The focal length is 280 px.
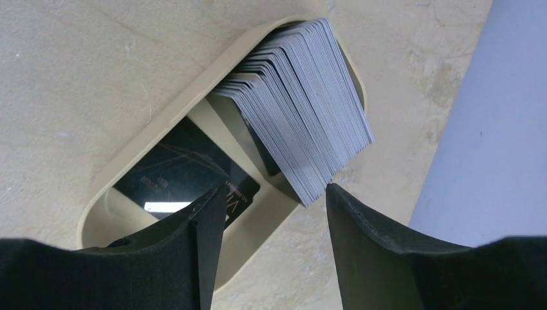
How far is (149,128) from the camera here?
16.5cm

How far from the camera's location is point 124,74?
0.520 feet

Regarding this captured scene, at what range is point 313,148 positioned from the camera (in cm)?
16.8

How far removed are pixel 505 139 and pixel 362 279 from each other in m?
0.308

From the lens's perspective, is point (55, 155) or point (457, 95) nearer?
point (55, 155)

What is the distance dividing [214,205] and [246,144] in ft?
0.292

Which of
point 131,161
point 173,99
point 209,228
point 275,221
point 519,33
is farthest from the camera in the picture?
point 519,33

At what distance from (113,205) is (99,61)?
0.287ft

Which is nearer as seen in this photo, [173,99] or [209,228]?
[209,228]

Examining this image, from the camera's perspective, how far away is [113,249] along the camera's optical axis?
0.213ft

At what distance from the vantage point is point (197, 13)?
0.545ft

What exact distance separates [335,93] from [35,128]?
16.4 centimetres

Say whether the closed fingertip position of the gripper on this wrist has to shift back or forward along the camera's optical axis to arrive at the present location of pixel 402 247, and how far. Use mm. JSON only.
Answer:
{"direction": "back", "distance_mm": 84}

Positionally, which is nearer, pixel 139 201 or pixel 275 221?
pixel 139 201

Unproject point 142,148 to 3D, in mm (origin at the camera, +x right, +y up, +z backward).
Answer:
(-75, 6, -153)

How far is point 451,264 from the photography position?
44 mm

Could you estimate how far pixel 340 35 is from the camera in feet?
0.716

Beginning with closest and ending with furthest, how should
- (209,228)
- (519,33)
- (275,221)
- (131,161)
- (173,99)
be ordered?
1. (209,228)
2. (131,161)
3. (173,99)
4. (275,221)
5. (519,33)

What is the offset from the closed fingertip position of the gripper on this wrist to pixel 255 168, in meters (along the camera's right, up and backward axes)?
(-0.017, 0.008, -0.070)

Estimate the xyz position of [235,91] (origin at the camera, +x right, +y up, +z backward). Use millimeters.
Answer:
(-21, 34, -139)

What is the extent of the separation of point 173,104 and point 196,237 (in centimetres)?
9.9

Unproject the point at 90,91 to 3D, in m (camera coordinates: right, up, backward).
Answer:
(-0.104, 0.038, -0.153)

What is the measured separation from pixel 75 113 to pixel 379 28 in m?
0.230

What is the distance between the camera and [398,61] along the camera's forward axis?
25.6cm

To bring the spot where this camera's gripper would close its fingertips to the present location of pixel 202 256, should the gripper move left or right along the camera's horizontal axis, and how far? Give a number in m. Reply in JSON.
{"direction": "left", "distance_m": 0.026}

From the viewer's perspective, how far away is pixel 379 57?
24.4cm

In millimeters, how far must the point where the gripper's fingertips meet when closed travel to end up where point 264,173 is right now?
73
